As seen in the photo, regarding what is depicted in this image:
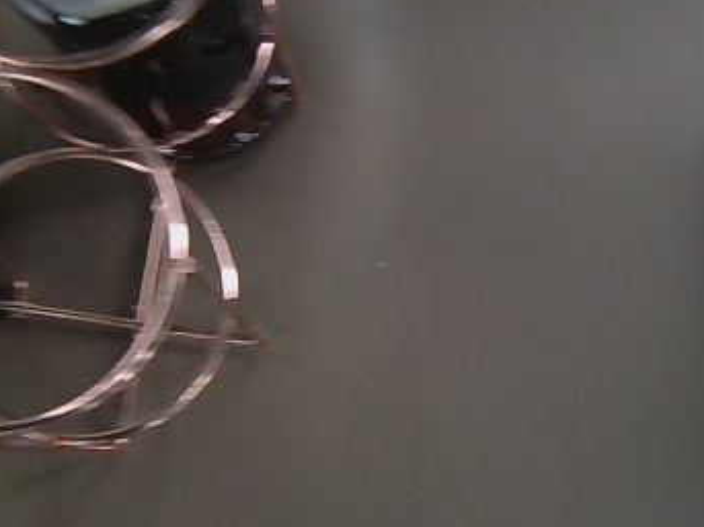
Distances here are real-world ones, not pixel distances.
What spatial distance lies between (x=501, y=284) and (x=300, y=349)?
0.07 m

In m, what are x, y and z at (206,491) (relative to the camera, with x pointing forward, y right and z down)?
(0.323, -0.048, 0.076)

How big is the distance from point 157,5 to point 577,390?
184mm

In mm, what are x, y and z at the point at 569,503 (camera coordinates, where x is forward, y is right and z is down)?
(320, 75, 83)

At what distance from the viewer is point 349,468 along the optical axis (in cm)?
32.5

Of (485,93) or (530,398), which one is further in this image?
(485,93)

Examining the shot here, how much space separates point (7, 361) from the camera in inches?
13.43

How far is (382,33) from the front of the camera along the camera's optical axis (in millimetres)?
364

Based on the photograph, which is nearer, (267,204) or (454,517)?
(454,517)

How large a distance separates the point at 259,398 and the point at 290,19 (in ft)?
0.47

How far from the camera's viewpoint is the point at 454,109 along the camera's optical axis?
35.6cm

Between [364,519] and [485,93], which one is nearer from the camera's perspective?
[364,519]

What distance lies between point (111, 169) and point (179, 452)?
106 mm

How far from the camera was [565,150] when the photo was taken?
1.146 feet

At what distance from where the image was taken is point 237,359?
0.34 metres

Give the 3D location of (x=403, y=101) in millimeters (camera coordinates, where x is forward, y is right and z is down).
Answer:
(357, 19, -60)

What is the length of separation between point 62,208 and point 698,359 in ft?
0.77

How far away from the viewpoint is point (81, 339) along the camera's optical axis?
34.2cm

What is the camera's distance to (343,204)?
1.138 ft

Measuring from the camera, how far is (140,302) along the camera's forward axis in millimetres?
341

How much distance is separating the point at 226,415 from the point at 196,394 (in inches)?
0.49
